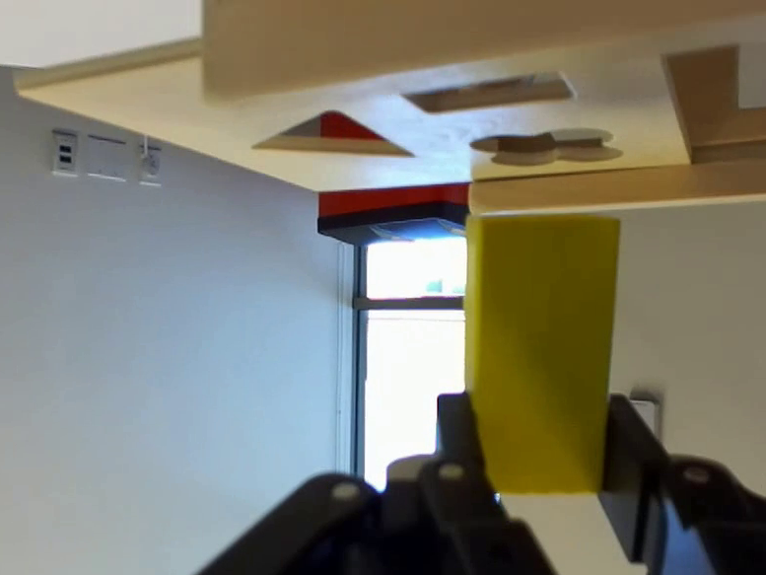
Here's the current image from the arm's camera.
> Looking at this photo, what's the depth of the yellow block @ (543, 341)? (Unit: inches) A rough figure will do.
6
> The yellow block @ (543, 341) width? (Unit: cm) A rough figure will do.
3
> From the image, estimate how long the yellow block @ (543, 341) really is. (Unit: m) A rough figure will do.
0.06
